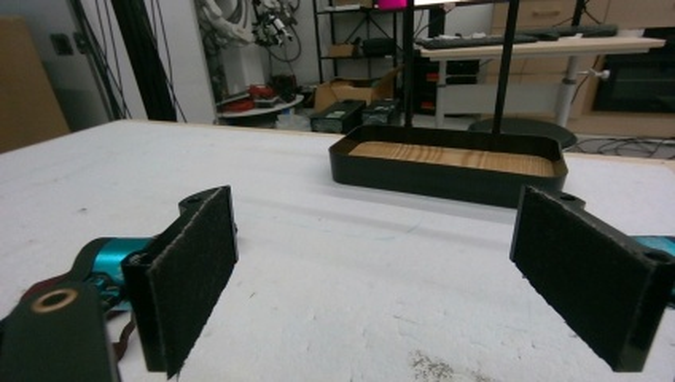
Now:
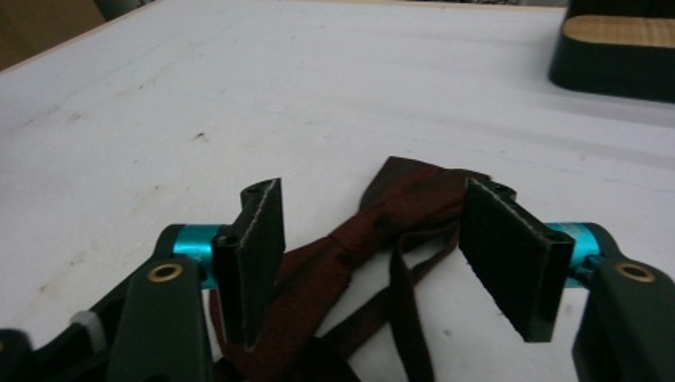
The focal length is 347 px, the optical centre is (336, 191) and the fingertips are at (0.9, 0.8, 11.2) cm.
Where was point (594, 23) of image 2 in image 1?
[374, 145]
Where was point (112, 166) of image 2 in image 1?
[3, 229]
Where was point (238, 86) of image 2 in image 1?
[128, 180]
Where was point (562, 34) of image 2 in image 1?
[332, 149]
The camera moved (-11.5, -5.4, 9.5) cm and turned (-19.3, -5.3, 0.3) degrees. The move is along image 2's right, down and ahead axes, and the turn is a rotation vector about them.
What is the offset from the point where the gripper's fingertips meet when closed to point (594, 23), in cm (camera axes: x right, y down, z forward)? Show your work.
Same point in image 1: (374, 145)
Lens distortion: small
Without the rotation = (374, 145) rotated by (19.3, 5.3, -0.3) degrees = (413, 13)
Parallax in x = 413 − 594 = -181 px
Pixels from centre = 413 − 336 = 77 px
Depth = (focal length × move right − pixels from centre × move ahead) ÷ parallax = (347 × (-11.5) − 77 × 9.5) ÷ (-181) = (-3990.5 − 731.5) ÷ (-181) = -4722 ÷ (-181) = 26.1 cm
Right of the camera ≈ 19.7 cm
Down from the camera ≈ -12.9 cm
Offset = (right, down, depth) − fingertips = (19.7, -12.9, 26.1) − (0.9, 0.8, 11.2) = (18.8, -13.7, 14.9) cm
Between the fingers? no
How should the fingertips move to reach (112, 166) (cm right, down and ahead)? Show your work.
Same point in image 1: (3, 229)
Lens distortion: small
Without the rotation = (3, 229) rotated by (19.3, 5.3, -0.3) degrees = (54, 114)
Parallax in x = 54 − 112 = -58 px
Pixels from centre = 54 − 336 = -282 px
Depth = (focal length × move right − pixels from centre × move ahead) ÷ parallax = (347 × (-11.5) − (-282) × 9.5) ÷ (-58) = (-3990.5 − (-2679)) ÷ (-58) = -1311.5 ÷ (-58) = 22.6 cm
Right of the camera ≈ -14.8 cm
Down from the camera ≈ -1.7 cm
Offset = (right, down, depth) − fingertips = (-14.8, -1.7, 22.6) − (0.9, 0.8, 11.2) = (-15.7, -2.5, 11.4) cm
Between the fingers? no
